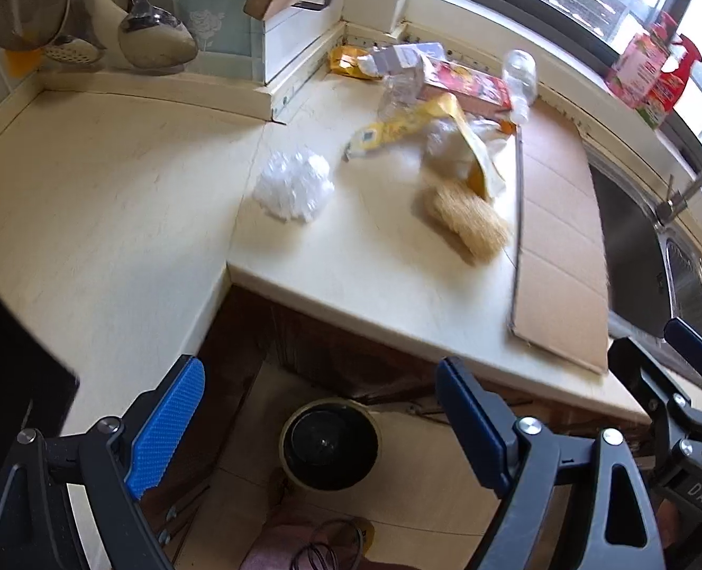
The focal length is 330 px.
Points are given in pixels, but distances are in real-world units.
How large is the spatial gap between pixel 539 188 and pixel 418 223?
238mm

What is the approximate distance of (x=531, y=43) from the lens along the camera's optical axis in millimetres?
471

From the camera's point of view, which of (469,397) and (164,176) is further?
(164,176)

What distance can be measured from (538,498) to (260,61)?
1.418ft

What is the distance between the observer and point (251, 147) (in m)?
0.36

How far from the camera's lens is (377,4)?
1.416 feet

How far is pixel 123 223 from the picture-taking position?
29.4cm

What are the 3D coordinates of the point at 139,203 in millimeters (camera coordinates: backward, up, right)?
(-307, 91, -236)

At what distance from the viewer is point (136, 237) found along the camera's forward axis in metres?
0.29

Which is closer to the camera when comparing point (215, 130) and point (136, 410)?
point (136, 410)

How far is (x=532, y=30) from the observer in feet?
1.74

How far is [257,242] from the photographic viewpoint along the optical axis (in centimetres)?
31.5

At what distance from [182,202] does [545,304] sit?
0.44 m

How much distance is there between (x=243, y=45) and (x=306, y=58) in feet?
0.42

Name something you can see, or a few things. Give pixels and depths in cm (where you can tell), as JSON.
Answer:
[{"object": "black liner", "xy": [329, 444]}, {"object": "clear bottle", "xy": [520, 84]}, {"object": "crumpled white plastic ball", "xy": [293, 185], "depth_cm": 30.6}, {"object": "loofah sponge", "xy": [468, 222], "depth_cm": 33.7}, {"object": "flat cardboard sheet", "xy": [559, 251], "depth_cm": 39.0}, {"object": "yellow paper bag", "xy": [409, 125], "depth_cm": 35.4}]

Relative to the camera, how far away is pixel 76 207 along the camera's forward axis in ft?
0.94

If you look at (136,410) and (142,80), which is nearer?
(136,410)

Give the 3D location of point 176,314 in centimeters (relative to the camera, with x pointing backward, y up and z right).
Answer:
(-27.2, -2.9, -15.9)
